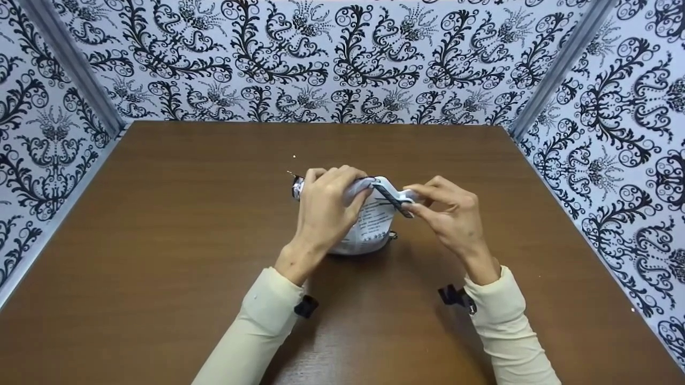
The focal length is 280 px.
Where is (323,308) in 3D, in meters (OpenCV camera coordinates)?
(-0.031, 0.206, 0.486)

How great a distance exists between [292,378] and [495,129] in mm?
848

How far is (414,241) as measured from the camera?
58.3 cm

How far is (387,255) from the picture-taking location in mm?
562

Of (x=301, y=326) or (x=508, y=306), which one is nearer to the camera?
(x=508, y=306)

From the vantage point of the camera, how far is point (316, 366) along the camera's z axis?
0.424 meters

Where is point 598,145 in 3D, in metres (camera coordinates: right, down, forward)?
(0.602, -0.103, 0.653)

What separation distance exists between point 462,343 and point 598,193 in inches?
20.00

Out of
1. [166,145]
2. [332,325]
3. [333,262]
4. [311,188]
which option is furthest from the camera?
[166,145]

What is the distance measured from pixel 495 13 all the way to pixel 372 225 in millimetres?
568

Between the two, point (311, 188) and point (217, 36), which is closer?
point (311, 188)

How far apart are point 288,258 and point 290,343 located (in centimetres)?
17.6

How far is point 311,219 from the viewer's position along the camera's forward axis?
371 millimetres

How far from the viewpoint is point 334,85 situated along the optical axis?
73.5 cm

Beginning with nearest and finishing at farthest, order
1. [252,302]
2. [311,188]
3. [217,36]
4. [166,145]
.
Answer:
[252,302] → [311,188] → [217,36] → [166,145]

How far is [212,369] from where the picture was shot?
0.336m

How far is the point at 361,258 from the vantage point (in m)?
0.557

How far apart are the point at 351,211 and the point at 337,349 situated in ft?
0.747

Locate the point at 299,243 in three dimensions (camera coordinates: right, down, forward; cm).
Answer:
(-5.5, 7.1, 37.1)

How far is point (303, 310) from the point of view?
1.223ft

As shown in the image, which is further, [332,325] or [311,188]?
[332,325]

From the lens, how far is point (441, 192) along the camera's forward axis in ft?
1.340

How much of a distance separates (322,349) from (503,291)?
0.920 ft
